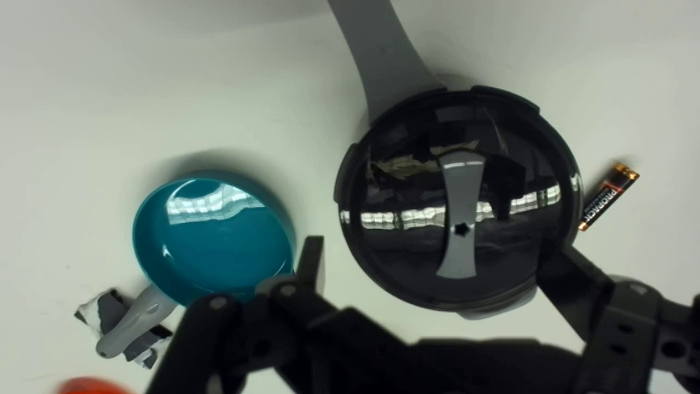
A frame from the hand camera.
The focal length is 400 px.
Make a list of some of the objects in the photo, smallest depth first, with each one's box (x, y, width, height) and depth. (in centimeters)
- black pot lid: [335, 88, 246, 223]; 18.0 cm
- black orange battery: [579, 163, 60, 68]; 25.9 cm
- teal frying pan: [96, 171, 199, 187]; 30.0 cm
- crumpled plastic wrapper: [74, 289, 98, 80]; 33.7 cm

